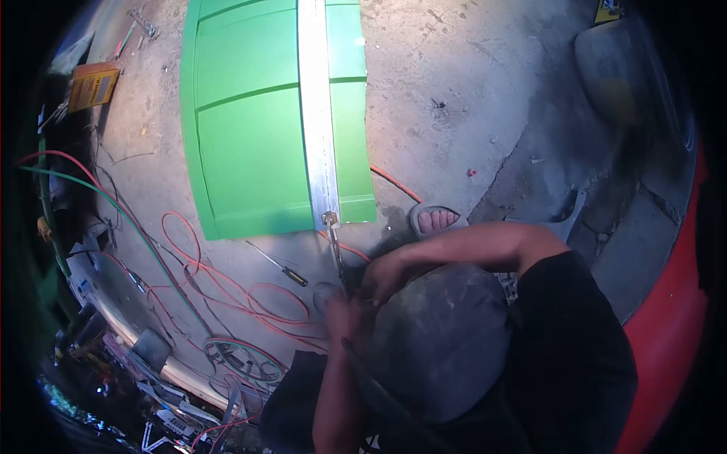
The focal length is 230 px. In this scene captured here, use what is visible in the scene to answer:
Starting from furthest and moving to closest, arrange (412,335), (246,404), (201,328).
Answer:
(246,404), (201,328), (412,335)

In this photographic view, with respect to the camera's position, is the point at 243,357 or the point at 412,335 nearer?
the point at 412,335

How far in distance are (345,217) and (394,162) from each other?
15.5 cm

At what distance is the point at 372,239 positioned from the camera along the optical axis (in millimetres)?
558

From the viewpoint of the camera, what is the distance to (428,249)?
376 mm

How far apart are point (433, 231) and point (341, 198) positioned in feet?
0.706

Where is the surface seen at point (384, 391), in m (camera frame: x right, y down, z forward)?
(0.017, 0.109, 0.136)

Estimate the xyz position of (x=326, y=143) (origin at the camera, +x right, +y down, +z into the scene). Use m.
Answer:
(-0.056, -0.155, 0.361)

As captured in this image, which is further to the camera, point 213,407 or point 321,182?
point 213,407

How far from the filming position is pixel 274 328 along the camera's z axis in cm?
76.3

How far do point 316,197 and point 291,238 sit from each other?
20.9 cm

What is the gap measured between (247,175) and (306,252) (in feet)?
0.855

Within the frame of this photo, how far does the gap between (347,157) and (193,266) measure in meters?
0.680

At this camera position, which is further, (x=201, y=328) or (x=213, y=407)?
(x=213, y=407)

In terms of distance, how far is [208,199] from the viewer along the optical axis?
38.6 centimetres

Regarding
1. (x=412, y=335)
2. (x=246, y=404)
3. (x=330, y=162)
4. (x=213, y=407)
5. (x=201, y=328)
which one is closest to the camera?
(x=412, y=335)

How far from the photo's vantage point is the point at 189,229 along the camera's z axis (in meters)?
0.602

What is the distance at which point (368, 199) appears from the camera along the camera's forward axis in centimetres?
43.4

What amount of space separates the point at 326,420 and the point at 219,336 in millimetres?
862

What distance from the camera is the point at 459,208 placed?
0.487 meters

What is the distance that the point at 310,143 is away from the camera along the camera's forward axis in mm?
360

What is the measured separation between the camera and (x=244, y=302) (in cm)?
71.4

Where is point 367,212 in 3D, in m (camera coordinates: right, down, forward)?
(0.013, -0.046, 0.448)
